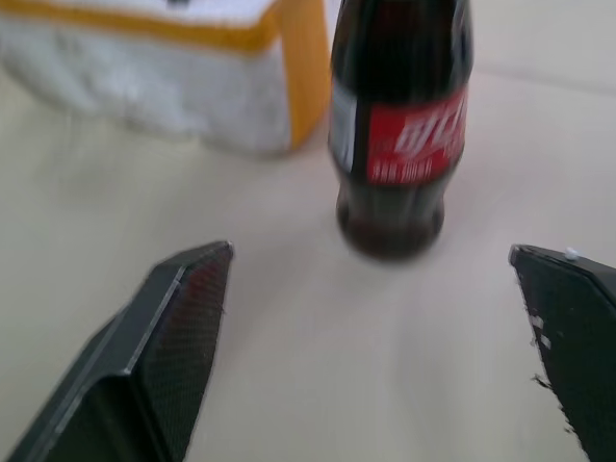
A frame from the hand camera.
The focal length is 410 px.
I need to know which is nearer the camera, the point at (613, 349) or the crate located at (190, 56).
It's the point at (613, 349).
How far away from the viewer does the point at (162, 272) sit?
The point at (162, 272) sits about 74 millimetres away.
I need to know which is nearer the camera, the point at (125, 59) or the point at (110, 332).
Going with the point at (110, 332).
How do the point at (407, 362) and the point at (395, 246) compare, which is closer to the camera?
The point at (407, 362) is closer.
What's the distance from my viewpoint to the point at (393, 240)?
Its depth is about 215 millimetres.
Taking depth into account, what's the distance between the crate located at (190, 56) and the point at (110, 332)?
It's about 177 millimetres.
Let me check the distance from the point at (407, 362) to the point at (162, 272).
Somewhere around 145 millimetres.
